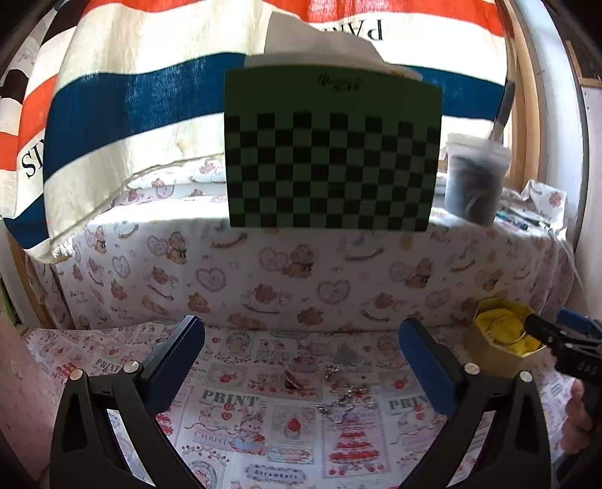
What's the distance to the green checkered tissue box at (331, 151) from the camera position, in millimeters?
Maybe 155 mm.

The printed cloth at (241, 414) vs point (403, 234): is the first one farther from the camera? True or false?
False

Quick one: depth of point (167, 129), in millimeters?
169 mm or so.

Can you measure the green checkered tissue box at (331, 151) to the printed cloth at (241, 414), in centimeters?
Looks like 22.5 cm.

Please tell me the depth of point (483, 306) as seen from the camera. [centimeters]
24.0 cm.

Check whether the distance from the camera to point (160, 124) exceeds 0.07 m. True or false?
True

